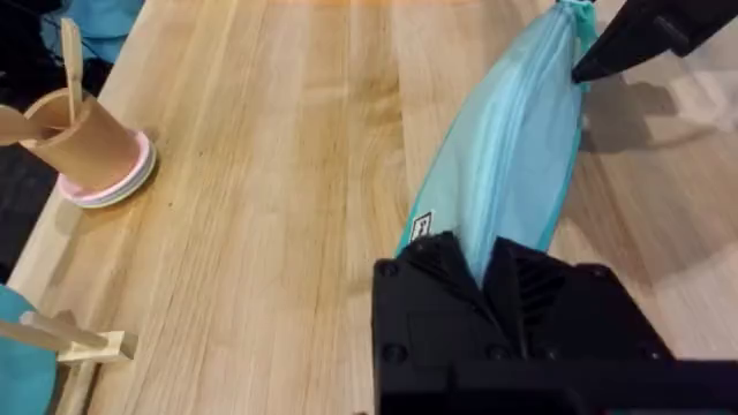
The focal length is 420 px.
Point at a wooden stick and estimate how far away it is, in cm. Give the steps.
Position in the image: (62, 330)
Endpoints: (22, 315), (105, 345)
Size in pixels = √((105 − 22)² + (345 − 315)²) = 88 px
Physical size ≈ 5.4 cm
Distance from the camera = focal length × physical size ÷ size in pixels = 420 × 5.4 ÷ 88 = 25.8 cm
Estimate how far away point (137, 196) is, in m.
0.351
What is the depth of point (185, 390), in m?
0.256
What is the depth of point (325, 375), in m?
0.246
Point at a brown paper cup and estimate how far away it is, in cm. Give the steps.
Position in the image: (90, 151)
Endpoints: (57, 169), (102, 107)
Size in pixels = √((102 − 57)² + (169 − 107)²) = 77 px
Physical size ≈ 5.7 cm
Distance from the camera = focal length × physical size ÷ size in pixels = 420 × 5.7 ÷ 77 = 31.1 cm
